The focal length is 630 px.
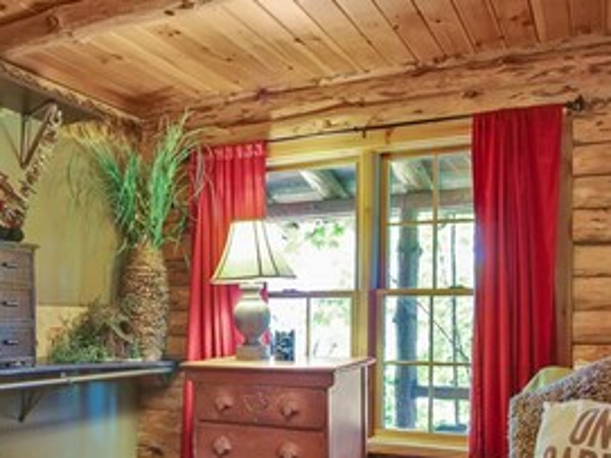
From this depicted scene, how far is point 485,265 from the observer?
2689 mm

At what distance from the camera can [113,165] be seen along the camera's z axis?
334 cm

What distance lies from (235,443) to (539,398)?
1.27 metres

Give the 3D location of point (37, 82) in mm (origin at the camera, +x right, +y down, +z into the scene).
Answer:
(-1196, -636, 2909)

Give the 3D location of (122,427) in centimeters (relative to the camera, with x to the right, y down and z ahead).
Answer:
(-99, 109, 333)

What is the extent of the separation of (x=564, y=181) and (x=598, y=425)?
4.60ft

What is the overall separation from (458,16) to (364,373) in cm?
155

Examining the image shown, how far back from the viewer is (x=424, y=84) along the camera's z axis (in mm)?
2996

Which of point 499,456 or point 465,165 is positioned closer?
point 499,456

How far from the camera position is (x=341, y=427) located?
2.52 meters

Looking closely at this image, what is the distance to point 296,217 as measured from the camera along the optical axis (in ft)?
11.2

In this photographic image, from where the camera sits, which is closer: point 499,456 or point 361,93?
point 499,456

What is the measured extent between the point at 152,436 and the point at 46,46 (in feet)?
6.64

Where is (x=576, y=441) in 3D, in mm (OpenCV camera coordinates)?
(674, 530, 1501)

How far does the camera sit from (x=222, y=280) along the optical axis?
8.99 ft

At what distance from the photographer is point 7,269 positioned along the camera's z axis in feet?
8.33

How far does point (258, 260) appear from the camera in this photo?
8.94 feet

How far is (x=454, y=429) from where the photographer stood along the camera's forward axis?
2.83 meters

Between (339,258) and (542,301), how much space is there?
1063 millimetres

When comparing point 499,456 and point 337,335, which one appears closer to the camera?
point 499,456

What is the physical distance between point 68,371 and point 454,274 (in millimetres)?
1788
